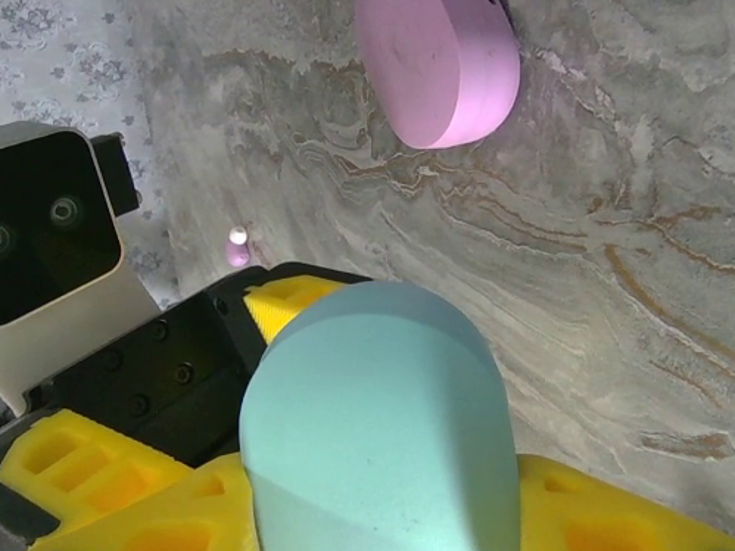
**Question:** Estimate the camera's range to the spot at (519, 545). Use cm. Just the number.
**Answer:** 8.0

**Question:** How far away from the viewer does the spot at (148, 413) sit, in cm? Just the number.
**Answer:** 16.8

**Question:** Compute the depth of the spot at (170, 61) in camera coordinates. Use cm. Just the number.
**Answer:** 49.7

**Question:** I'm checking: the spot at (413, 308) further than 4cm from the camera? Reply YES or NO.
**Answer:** YES

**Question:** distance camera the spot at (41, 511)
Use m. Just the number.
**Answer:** 0.105

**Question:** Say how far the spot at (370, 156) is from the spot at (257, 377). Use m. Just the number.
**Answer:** 0.165

